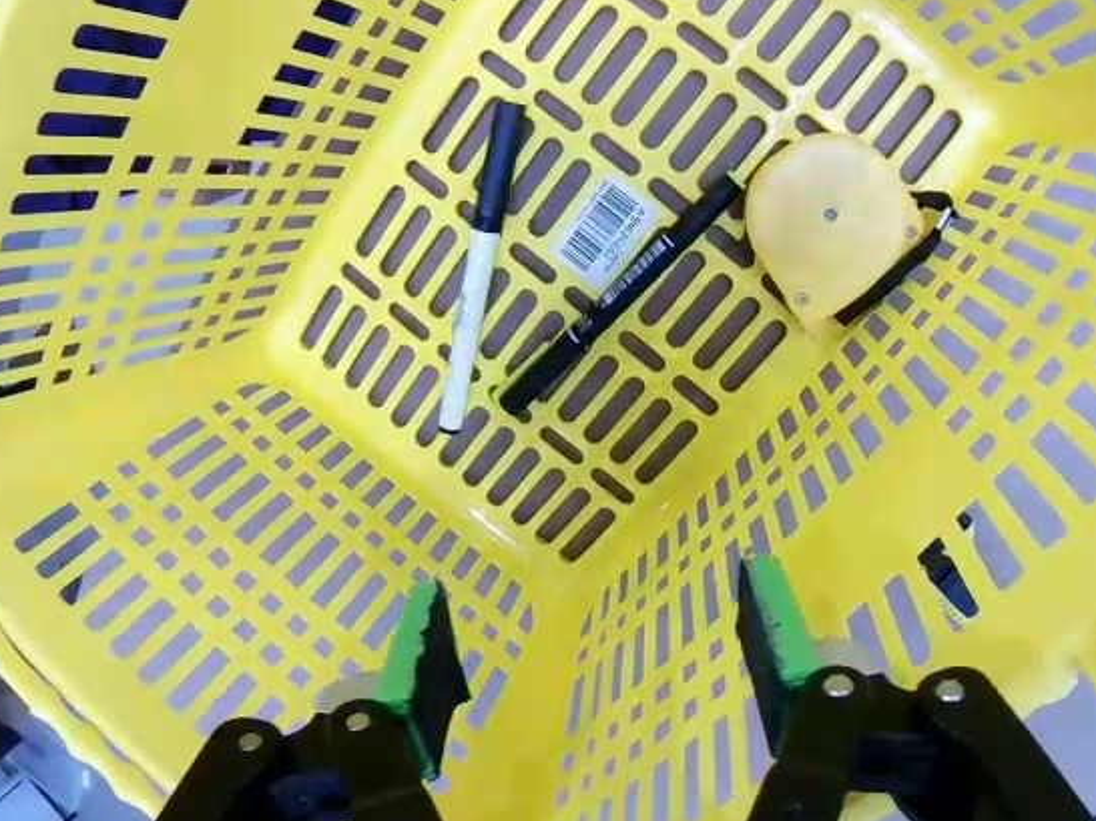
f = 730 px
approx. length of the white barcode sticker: 1.6 inches
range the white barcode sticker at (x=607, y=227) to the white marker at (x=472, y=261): 2.1 inches
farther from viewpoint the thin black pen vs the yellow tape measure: the thin black pen
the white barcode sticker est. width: 1.0 inches
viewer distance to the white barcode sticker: 10.7 inches
